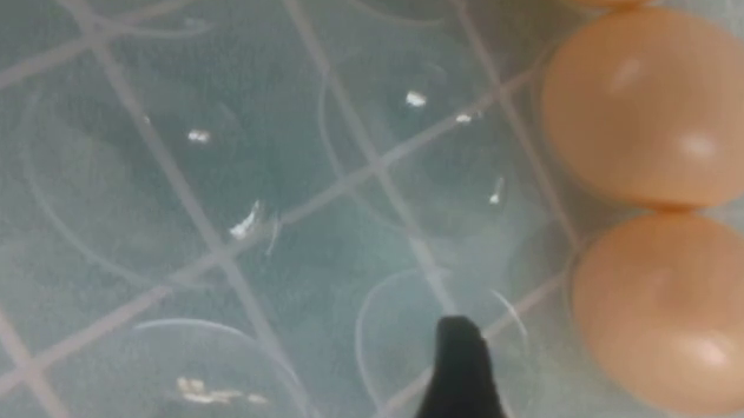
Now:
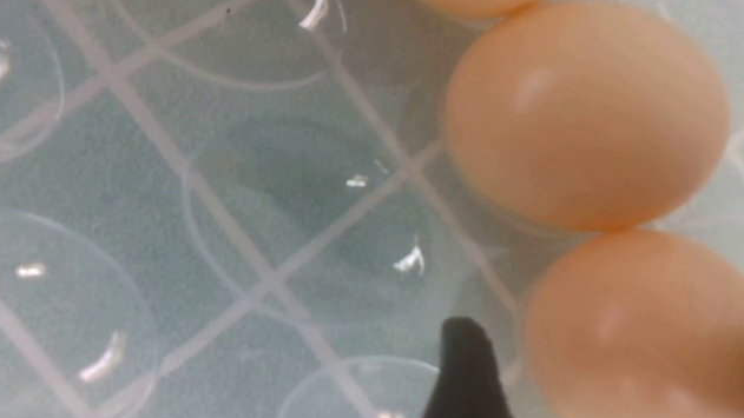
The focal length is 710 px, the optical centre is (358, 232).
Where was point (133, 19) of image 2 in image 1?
out of view
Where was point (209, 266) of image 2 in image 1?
[325, 142]
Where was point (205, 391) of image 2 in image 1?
[310, 248]
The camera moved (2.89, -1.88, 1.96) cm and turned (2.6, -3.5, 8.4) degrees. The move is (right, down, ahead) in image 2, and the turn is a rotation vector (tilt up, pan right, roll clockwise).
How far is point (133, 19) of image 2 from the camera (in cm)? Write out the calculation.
Match in image 1: out of view, so can't triangulate
Depth ≈ 13.9 cm
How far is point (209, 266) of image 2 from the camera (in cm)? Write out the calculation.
Match in image 1: (325, 142)
Lens distortion: small
Corrected for the turn = (325, 142) rotated by (-2.6, 3.5, -8.4) degrees = (358, 177)
Shift in x = 358 - 209 = 149 px
Pixels from centre = 358 - 358 = 0 px
Depth = (focal length * move right - pixels from centre * move ahead) / shift = (710 * 2.89 - 0 * 1.96) / 149 = (2051.9 - 0) / 149 = 2051.9 / 149 = 13.8 cm
